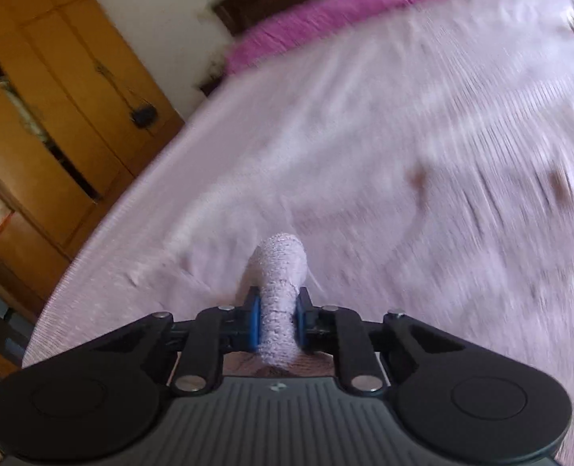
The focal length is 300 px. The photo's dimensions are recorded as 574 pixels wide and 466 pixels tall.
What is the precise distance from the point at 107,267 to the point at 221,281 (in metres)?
0.338

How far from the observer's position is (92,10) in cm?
160.2

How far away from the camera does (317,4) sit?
3.608 ft

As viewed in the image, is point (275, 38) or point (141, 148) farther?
point (141, 148)

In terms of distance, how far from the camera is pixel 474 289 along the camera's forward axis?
159 mm

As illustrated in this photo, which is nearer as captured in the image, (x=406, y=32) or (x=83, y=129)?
(x=406, y=32)

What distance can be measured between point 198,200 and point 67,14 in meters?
2.560

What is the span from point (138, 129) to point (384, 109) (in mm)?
2303

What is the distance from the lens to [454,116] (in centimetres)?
28.8

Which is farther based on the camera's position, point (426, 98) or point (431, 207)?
point (426, 98)

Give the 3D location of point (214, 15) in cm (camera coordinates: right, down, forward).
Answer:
(-52.8, -160.9, 173.0)

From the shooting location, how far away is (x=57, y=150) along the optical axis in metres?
1.533

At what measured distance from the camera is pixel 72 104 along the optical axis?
62.72 inches

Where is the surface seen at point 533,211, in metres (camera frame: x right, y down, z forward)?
(0.185, -0.014, 0.166)

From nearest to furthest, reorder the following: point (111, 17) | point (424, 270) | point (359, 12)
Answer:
1. point (424, 270)
2. point (359, 12)
3. point (111, 17)

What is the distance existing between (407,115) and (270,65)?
3.321 feet

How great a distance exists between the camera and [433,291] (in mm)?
176

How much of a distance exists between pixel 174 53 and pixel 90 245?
2129 mm

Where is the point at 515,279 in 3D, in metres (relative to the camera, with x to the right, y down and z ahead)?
(0.145, 0.031, 0.148)

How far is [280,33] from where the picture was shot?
46.97 inches

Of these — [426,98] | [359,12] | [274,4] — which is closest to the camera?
[426,98]

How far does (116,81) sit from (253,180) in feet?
7.624

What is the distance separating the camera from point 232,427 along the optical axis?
0.044 metres
